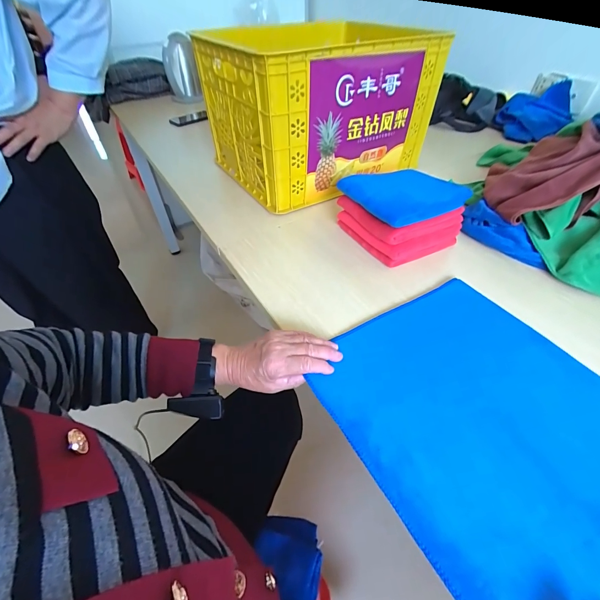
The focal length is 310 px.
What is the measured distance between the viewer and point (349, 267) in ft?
1.89

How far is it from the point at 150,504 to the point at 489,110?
170.9cm

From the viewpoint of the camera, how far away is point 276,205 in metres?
0.71

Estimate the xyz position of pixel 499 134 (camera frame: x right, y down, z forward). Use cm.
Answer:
(74.2, -61.5, 114.5)

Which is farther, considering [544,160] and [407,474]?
[544,160]

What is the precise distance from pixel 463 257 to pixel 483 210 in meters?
0.14

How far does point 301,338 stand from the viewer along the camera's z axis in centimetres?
40.1

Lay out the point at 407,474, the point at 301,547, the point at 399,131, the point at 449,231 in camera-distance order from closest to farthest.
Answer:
the point at 407,474, the point at 301,547, the point at 449,231, the point at 399,131

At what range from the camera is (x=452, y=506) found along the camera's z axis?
0.961 feet

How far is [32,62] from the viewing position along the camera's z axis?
2.049ft

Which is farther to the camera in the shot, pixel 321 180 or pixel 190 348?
pixel 321 180

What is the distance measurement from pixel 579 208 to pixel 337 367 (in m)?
0.54

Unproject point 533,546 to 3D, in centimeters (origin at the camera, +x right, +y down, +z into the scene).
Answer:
(20.6, 21.8, 27.2)

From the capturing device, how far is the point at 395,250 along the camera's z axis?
0.53 meters

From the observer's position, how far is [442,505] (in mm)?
294

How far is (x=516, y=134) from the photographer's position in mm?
1117

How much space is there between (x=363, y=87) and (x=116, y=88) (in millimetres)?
1300

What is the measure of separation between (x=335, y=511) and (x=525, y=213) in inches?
38.42

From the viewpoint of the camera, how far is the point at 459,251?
0.61 m

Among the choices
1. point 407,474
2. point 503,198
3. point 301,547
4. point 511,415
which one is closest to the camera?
point 407,474

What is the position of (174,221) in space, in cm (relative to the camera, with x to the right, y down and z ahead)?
(-87.8, -55.1, 214.8)

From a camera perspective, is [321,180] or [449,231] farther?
[321,180]

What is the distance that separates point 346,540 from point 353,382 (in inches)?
32.25
